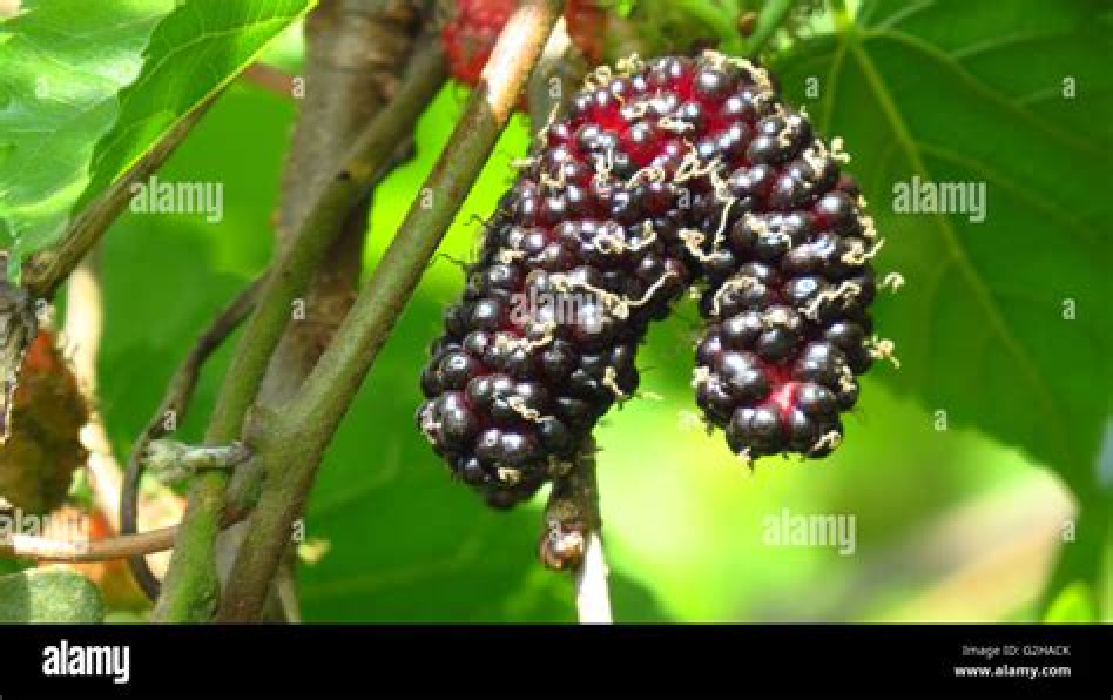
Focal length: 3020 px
Prompt: Estimate the distance between the camera and the mulberry at (635, 254).
(A) 20.8 cm (B) 34.4 cm
Response: A

Prompt: In this picture, how far from the camera is the branch at (268, 334)?
(A) 46.3 cm (B) 22.4 cm
Response: B

Prompt: Not the length, the width: how wide is the mulberry at (635, 254)?
(A) 1.8 cm (B) 3.4 cm
Response: B

